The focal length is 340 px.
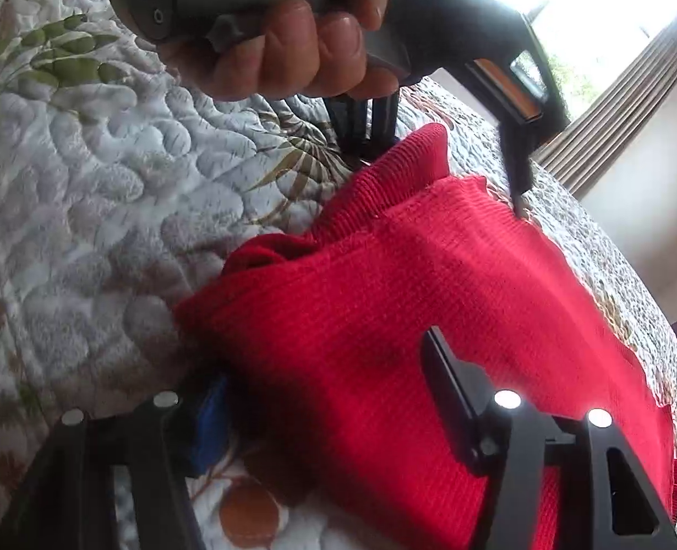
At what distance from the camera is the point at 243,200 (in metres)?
0.144

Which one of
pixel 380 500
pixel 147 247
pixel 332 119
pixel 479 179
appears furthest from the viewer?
pixel 479 179

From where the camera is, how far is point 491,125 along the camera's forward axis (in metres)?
0.486

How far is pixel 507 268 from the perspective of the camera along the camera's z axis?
0.183 m

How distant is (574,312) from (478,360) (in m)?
0.140

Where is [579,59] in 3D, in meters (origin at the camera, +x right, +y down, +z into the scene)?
(1.442, -1.238, 1.299)

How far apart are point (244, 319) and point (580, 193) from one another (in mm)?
1969

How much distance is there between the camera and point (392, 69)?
0.114 m

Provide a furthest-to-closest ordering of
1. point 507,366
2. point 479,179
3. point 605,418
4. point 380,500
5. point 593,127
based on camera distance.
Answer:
1. point 593,127
2. point 479,179
3. point 507,366
4. point 380,500
5. point 605,418

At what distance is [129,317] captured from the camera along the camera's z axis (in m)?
0.099

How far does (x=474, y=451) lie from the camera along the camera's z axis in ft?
0.234

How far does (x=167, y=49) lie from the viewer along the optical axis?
0.077 metres

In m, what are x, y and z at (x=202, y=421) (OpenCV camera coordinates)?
(-0.035, 0.038, 0.076)

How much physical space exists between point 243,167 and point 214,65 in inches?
2.85

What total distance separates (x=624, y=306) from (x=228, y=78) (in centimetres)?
50.9

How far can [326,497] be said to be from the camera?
94mm

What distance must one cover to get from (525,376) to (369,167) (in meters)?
0.132

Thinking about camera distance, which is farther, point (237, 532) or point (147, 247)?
point (147, 247)

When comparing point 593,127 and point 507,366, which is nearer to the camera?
point 507,366

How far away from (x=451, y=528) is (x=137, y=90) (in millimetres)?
234

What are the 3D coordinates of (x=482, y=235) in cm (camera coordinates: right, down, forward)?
(8.8, -2.3, 19.1)

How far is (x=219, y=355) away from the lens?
0.101 meters

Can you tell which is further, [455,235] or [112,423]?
[455,235]
